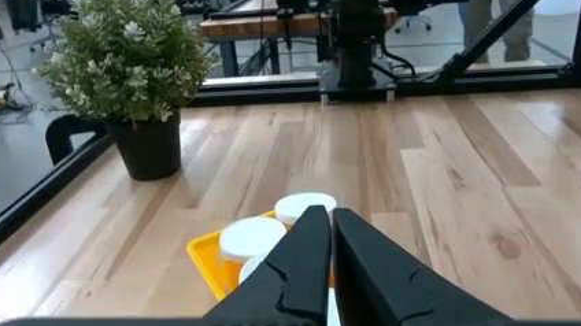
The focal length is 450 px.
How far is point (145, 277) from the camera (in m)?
0.374
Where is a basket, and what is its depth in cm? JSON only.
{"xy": [203, 248], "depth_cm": 30.8}
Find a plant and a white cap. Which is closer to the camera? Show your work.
Plant: at (128, 69), depth ≈ 44.7 cm
White cap: at (252, 234), depth ≈ 29.9 cm
Depths: 29.9 < 44.7
Answer: white cap
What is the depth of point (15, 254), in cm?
42.1
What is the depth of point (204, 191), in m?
0.503
